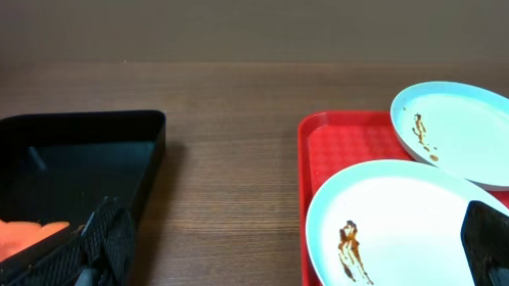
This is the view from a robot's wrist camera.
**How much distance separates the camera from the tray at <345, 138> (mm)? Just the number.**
412

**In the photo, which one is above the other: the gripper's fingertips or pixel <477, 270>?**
the gripper's fingertips

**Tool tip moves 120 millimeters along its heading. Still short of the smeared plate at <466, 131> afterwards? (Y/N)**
Y

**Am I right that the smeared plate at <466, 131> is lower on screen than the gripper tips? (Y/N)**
N

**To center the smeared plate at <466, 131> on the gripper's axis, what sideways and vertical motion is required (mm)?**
213 right, 143 down

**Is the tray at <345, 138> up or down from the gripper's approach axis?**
down

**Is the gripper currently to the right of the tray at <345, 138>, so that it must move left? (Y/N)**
N

